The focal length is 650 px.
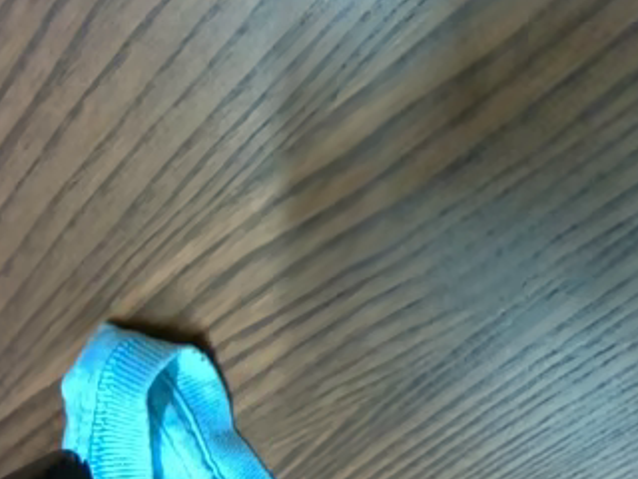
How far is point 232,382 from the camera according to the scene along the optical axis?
20.5 centimetres

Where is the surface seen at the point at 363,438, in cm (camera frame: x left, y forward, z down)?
(-1.5, 20.2, 6.2)

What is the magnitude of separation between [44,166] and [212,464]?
0.340 ft

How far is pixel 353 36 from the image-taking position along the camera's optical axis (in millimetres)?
155

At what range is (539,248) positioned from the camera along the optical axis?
0.537 feet

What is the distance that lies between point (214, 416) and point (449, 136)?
0.379 feet

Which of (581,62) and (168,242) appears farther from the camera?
(168,242)

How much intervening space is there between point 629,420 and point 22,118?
19.0cm

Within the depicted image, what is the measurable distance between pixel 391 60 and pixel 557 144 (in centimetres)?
4.5

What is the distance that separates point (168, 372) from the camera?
7.99 inches

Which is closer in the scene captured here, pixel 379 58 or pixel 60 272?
pixel 379 58

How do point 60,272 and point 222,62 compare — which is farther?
point 60,272

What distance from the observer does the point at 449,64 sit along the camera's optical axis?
0.498 ft

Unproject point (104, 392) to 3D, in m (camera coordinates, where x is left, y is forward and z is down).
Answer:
(0.062, 0.197, 0.045)

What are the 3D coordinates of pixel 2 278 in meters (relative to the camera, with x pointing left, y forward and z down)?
(0.096, 0.210, 0.012)

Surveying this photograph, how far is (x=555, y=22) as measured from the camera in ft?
0.47

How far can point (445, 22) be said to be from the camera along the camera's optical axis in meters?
0.15

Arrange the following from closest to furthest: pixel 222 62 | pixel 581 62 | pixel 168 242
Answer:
pixel 581 62
pixel 222 62
pixel 168 242

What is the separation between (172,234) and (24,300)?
5.8 cm

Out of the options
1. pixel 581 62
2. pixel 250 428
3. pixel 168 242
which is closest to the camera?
pixel 581 62

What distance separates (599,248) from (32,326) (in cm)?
17.3

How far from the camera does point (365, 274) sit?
0.18 metres

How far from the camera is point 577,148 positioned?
0.497ft
